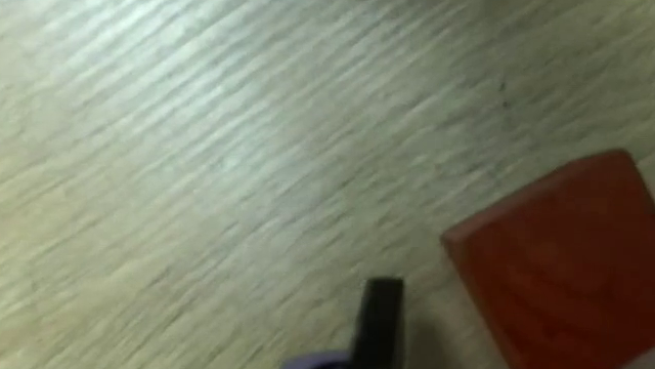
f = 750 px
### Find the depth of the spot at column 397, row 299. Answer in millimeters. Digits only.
145

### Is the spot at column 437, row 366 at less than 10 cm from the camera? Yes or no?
No

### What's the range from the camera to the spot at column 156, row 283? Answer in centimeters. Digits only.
18.3

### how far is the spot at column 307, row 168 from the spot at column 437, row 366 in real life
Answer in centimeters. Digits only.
5.7

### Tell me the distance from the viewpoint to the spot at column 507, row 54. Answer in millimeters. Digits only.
183

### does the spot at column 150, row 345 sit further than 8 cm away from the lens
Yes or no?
Yes

